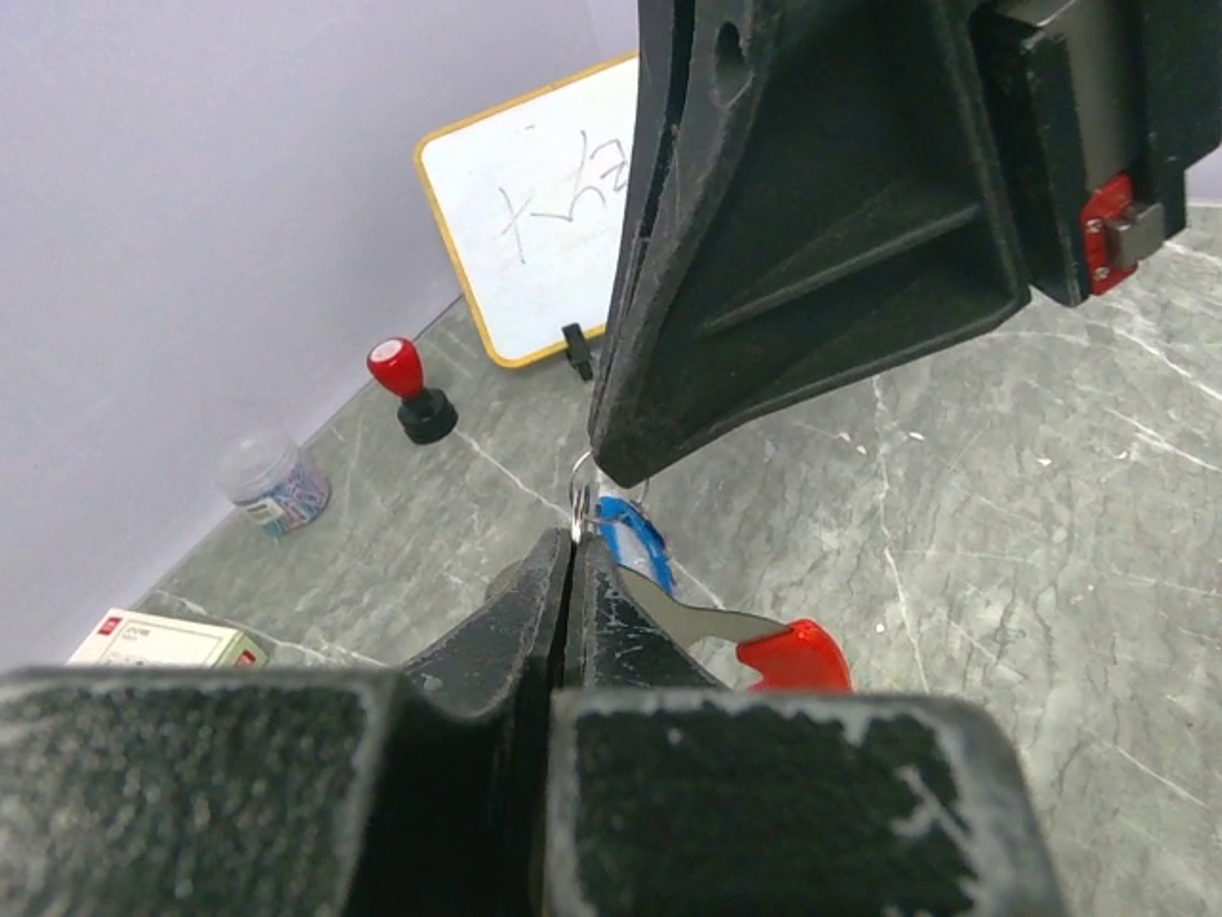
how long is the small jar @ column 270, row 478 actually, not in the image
approx. 7.6 centimetres
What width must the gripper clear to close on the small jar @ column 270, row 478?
approx. 5.3 centimetres
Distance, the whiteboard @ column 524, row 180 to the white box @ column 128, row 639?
approx. 41.7 centimetres
